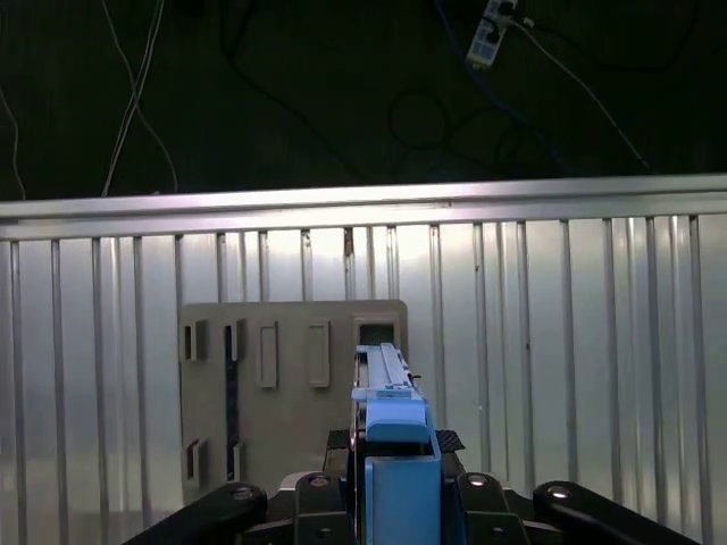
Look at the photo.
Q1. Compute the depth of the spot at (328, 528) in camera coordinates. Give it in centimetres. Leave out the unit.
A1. 9.0

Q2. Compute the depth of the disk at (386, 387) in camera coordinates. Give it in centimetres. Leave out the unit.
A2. 16.0

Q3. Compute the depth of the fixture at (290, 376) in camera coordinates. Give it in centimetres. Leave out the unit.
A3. 40.6

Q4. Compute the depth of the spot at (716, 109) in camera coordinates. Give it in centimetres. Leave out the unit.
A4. 122.8

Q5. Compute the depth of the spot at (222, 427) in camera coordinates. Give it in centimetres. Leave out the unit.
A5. 40.8

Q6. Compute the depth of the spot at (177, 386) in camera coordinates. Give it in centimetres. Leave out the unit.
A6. 41.7

